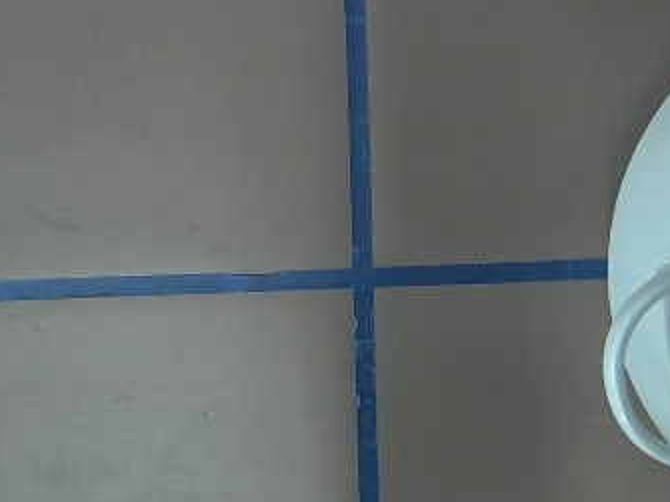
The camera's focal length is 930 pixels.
Query: distance camera the spot at pixel x=265, y=483
Answer in mm. Tell me briefly.
Result: The camera is separated from the spot at pixel x=265, y=483 by 451 mm.
Query: So how far away from us is the spot at pixel x=383, y=463 in this picture, in mm? Tell me briefly.
Result: The distance from the camera to the spot at pixel x=383, y=463 is 451 mm.
Query: Taking 600 mm as the threshold, is the spot at pixel x=127, y=255 beyond it from the camera? Reply YES or NO.
Result: NO
Query: Is the separation between the spot at pixel x=333, y=189 and the camera under 200 mm? Reply YES or NO.
Result: NO
